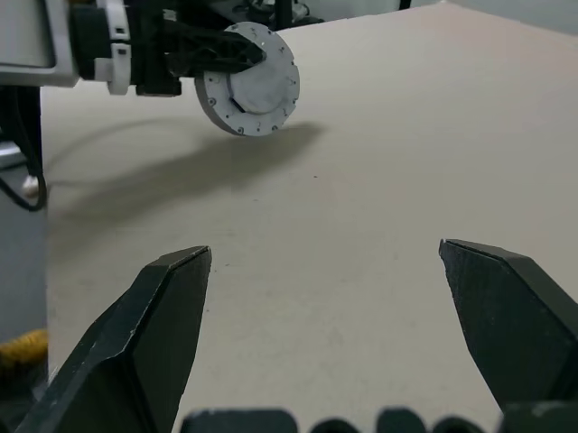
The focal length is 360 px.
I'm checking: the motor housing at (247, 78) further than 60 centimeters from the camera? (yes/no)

no

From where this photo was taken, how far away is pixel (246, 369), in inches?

7.0 inches

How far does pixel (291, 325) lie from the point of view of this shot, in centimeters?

19.3 centimeters

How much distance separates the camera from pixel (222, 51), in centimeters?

25.9 centimeters

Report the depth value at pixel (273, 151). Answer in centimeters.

32.2 centimeters

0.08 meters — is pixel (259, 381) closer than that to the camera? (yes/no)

no

